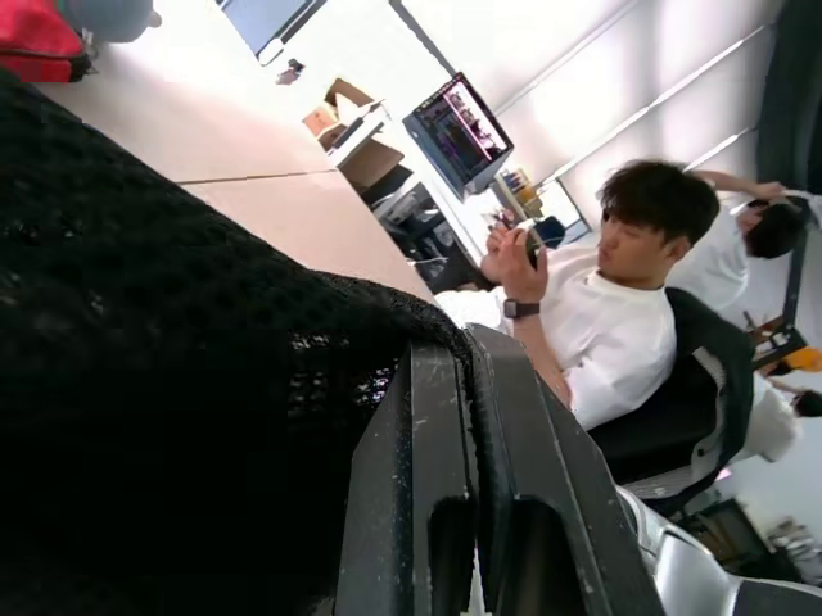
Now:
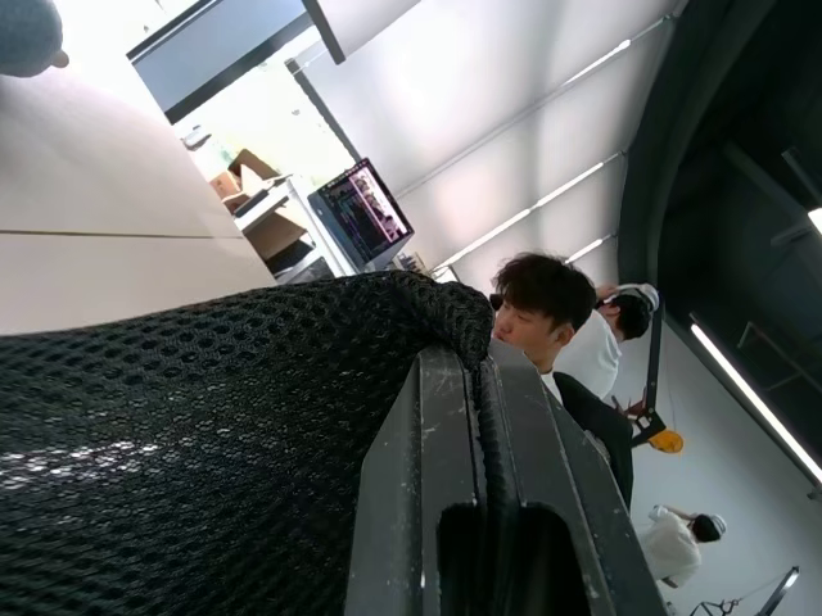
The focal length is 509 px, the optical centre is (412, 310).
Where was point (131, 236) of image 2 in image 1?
[232, 181]
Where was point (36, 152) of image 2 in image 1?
[145, 112]
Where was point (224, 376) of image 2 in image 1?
moved
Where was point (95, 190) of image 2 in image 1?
[197, 141]
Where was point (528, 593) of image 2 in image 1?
on the gripper
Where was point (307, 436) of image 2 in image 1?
moved
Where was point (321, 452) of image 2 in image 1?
moved
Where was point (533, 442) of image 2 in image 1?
on the gripper
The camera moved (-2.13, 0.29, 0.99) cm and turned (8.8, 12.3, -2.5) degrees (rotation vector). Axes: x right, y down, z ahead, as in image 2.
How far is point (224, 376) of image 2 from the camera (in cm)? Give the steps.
In image 1: it moved, so can't triangulate
Depth ≈ 10.8 cm
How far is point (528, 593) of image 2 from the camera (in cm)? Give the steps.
In image 1: it moves with the camera, so can't triangulate
Depth ≈ 6.2 cm
